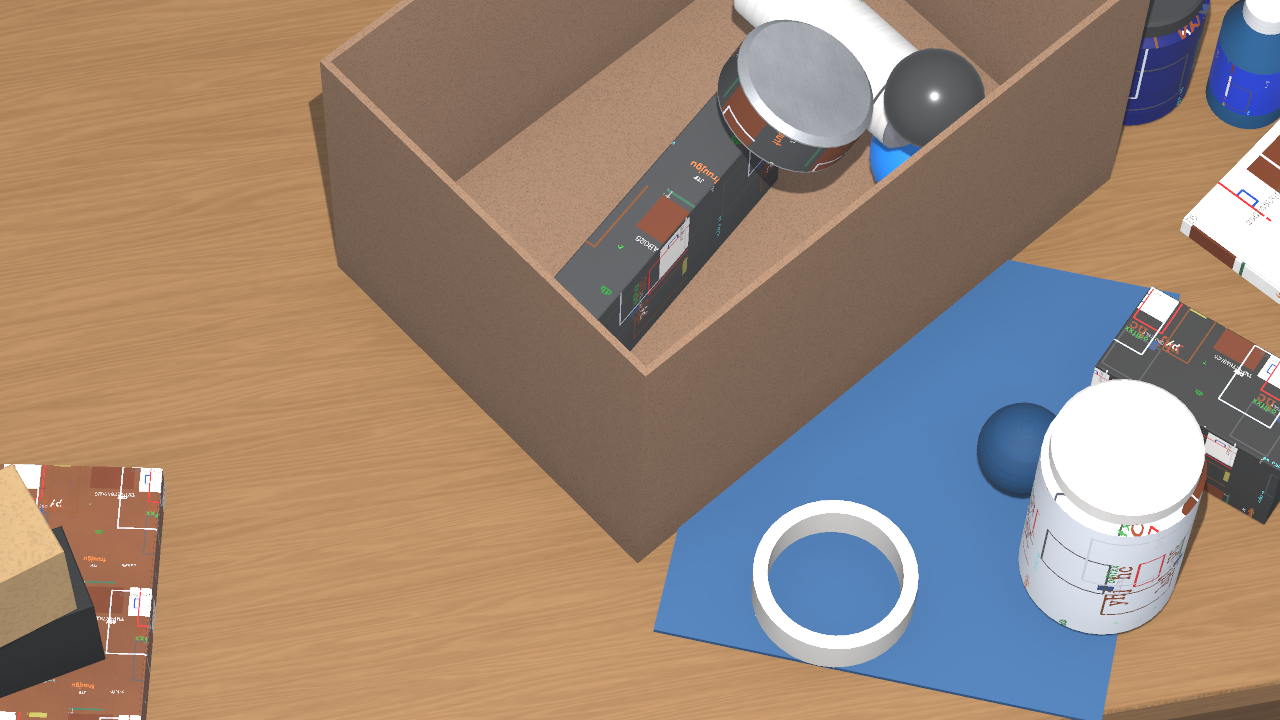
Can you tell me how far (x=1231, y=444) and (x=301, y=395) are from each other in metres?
0.53

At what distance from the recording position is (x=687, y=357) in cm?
220.6

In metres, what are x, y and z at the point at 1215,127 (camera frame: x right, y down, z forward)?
(0.344, -0.139, 2.522)

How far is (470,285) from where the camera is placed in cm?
230.5

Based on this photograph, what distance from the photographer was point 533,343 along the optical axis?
2284mm

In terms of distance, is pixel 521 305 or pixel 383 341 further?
pixel 383 341

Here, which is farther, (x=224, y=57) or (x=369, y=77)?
(x=224, y=57)

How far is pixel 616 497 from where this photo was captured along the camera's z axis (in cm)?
233.3

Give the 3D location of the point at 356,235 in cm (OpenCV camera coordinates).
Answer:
(-16.2, -7.1, 240.4)

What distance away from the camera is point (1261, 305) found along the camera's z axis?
8.081 feet

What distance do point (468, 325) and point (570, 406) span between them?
8.8 centimetres

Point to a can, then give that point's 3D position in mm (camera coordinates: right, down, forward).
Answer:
[795, 96], at (87, -147, 2350)

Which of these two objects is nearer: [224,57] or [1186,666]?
[1186,666]

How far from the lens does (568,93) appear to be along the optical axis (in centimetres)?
251.8

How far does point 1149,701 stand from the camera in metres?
2.34

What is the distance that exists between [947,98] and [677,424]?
0.24 metres

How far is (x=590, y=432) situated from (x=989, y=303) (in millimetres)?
288

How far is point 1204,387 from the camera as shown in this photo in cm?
235.7
